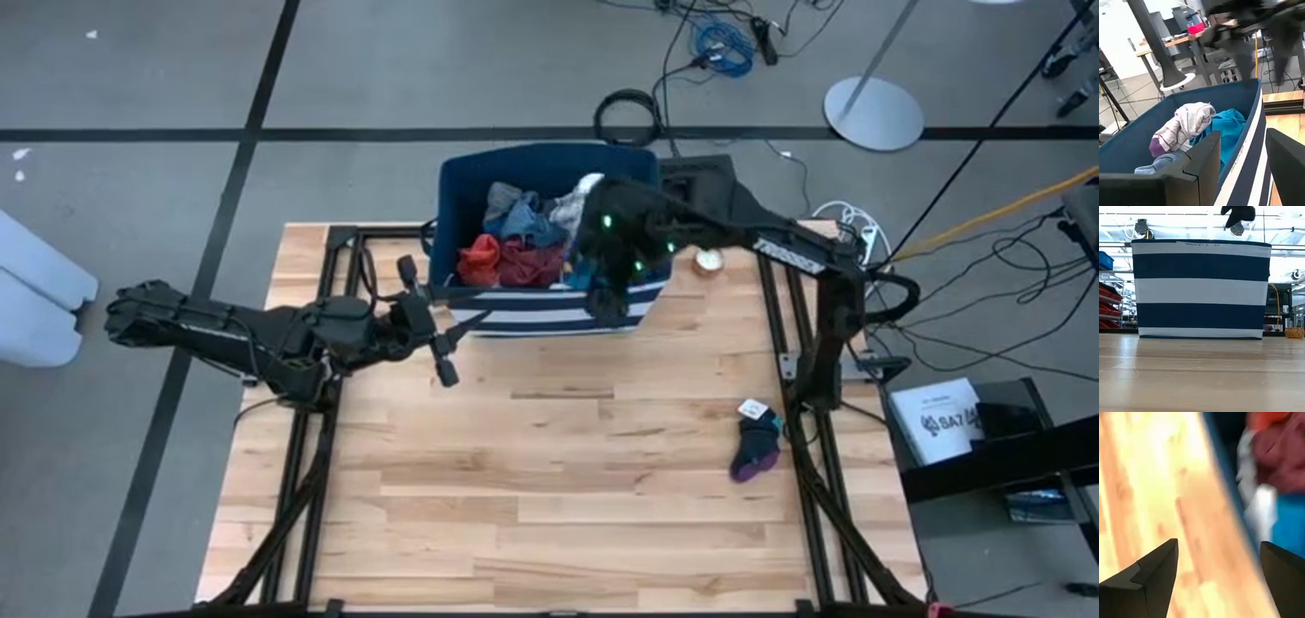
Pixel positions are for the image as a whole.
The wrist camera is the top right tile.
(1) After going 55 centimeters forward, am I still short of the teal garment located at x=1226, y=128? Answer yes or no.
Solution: No
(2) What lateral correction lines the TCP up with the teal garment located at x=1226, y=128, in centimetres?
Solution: 1.6 left
